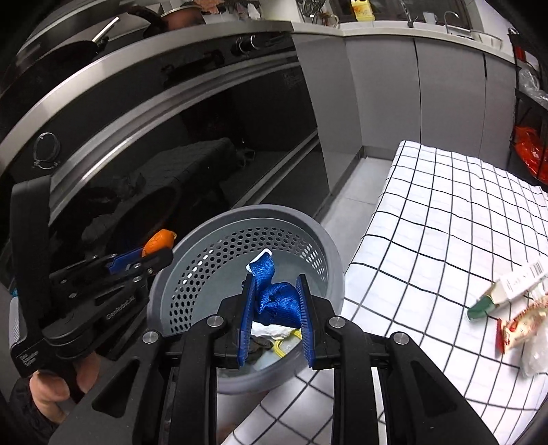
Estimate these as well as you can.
Q1. Guess how far the white checked cloth at (445, 222) is from the lens.
A1. Approximately 8.9 inches

Q2. Distance from camera to the bunched blue strap at (277, 298): does it exceed 10 inches? Answer yes or no.
A2. No

Q3. Is pixel (166, 240) less than 4 inches away from where the picture was taken? Answer yes or no.
A3. No

Q4. Tell me how far into the scene the bin at (274, 208) sits, measured from the camera.
A4. Approximately 12.4 inches

Q5. Compared with pixel (254, 150), is the peel at (159, 240) closer to the camera? Answer yes or no.
A5. Yes

